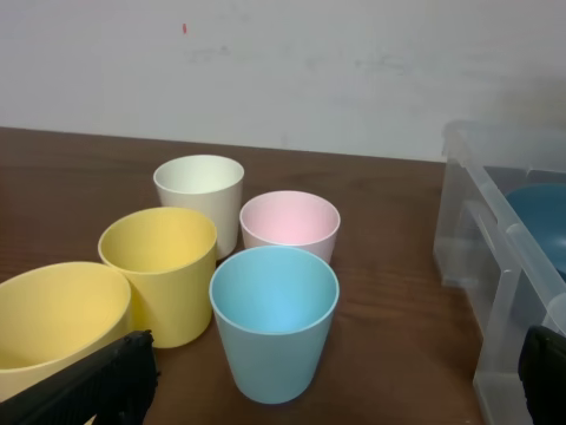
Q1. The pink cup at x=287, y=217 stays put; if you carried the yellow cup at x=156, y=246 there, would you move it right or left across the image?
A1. right

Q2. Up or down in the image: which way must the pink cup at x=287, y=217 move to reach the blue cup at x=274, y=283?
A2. down

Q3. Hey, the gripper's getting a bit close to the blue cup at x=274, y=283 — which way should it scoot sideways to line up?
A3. left

